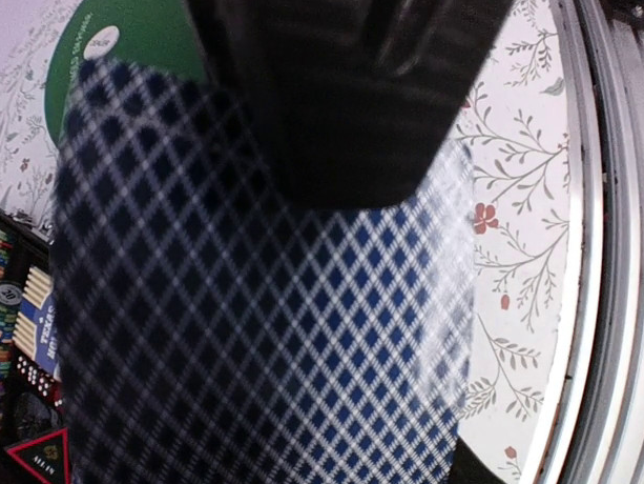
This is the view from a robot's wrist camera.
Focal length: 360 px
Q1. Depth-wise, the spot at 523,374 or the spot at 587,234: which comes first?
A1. spot at 523,374

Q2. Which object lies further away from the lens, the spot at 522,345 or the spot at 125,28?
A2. spot at 125,28

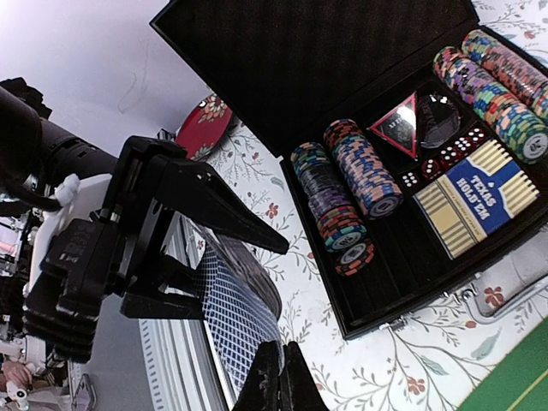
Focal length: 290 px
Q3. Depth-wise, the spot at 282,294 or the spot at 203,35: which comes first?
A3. spot at 203,35

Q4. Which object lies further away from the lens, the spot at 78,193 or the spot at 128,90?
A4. spot at 128,90

